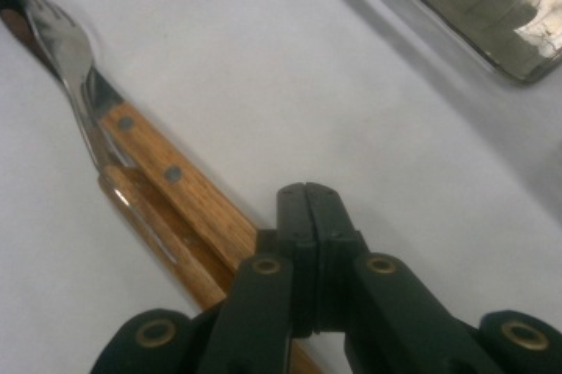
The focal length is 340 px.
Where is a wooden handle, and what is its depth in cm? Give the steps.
Pixel: (206, 209)
Opposite edges: (165, 196), (196, 169)
Apparent span = √((196 − 165)² + (196 − 169)²) = 41 px
True span ≈ 1.3 cm
Depth = focal length × true span ÷ apparent span = 340 × 1.3 ÷ 41 = 10.8 cm
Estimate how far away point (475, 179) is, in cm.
12.4
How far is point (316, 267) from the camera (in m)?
0.076
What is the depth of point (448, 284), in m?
0.114
